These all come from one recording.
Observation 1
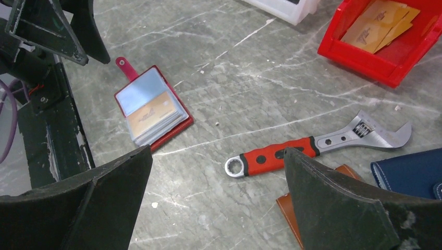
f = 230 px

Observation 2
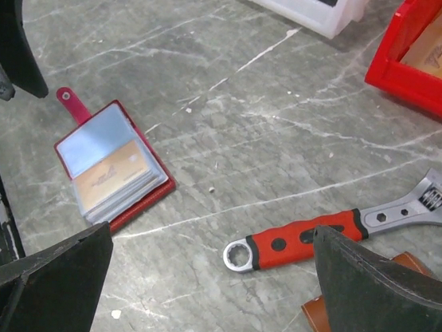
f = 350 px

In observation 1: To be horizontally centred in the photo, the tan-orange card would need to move right.
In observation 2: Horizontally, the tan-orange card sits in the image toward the left.
